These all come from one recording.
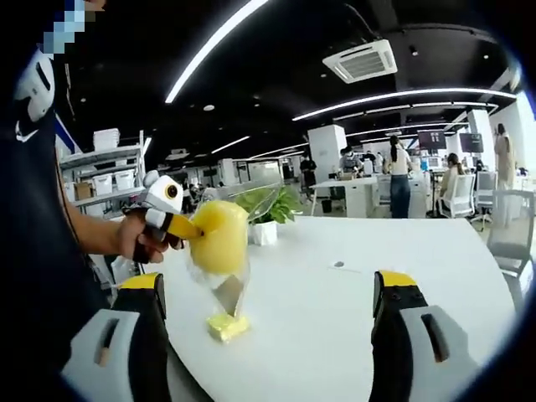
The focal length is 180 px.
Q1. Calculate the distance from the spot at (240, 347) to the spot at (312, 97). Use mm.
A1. 3980mm.

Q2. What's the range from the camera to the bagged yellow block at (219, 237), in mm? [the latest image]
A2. 177mm.

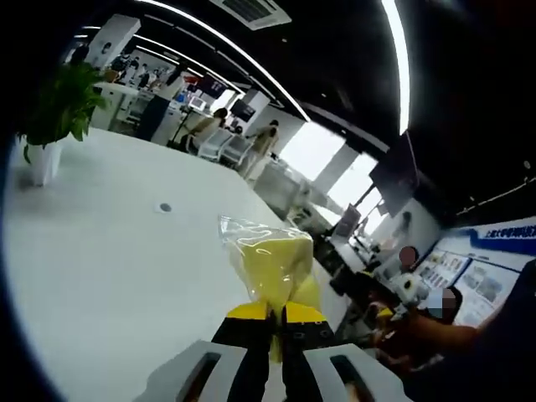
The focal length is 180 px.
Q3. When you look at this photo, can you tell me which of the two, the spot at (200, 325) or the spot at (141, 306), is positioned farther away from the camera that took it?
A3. The spot at (200, 325).

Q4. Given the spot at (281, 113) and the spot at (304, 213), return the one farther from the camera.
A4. The spot at (281, 113).

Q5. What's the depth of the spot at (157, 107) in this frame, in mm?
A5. 1623mm.

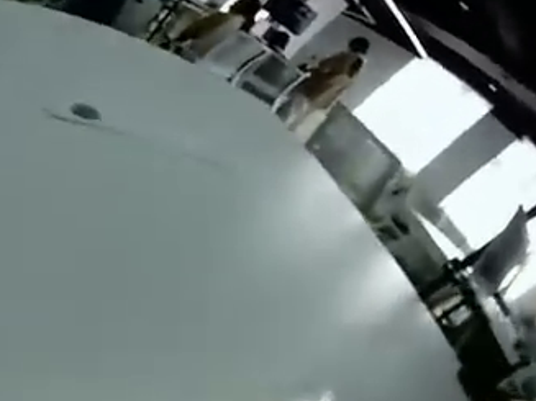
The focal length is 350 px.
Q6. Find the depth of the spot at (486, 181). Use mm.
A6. 3763mm.

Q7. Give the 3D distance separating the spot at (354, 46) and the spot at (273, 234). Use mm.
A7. 3184mm.

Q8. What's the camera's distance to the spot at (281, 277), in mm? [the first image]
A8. 587mm.

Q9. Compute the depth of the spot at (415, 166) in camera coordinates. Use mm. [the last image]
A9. 4373mm.

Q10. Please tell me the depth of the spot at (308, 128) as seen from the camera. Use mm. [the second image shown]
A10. 4875mm.

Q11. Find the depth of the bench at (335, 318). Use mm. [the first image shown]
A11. 340mm.

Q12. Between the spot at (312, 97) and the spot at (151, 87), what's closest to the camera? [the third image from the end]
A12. The spot at (151, 87).

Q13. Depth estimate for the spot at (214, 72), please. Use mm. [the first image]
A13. 2110mm.

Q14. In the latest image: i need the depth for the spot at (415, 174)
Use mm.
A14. 4353mm.

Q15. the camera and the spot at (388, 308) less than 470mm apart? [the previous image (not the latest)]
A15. Yes.

